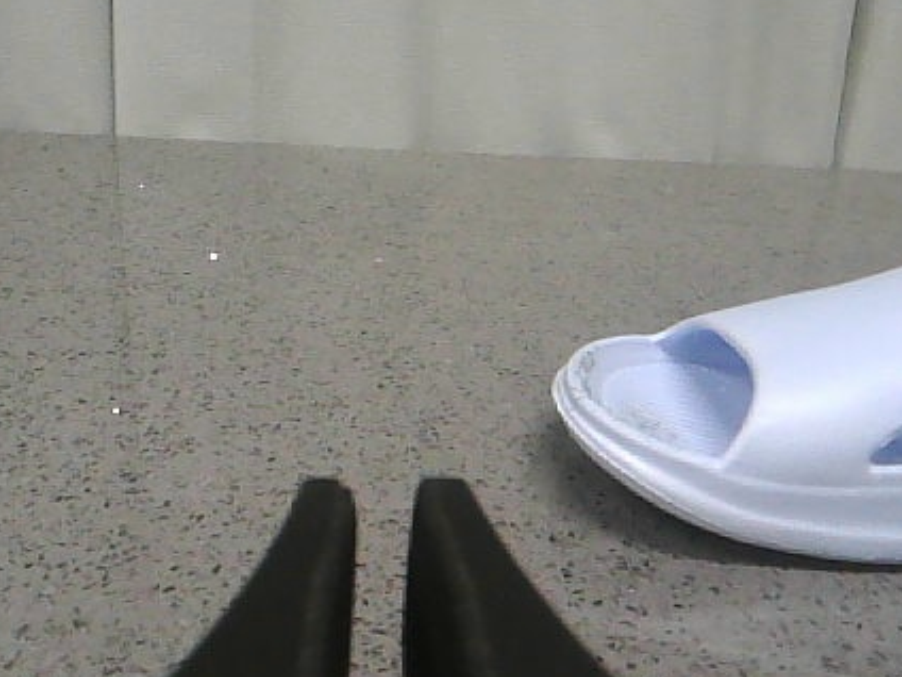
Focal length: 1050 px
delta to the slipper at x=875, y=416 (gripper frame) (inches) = right: 4.9, down: 2.3, forward: 5.4
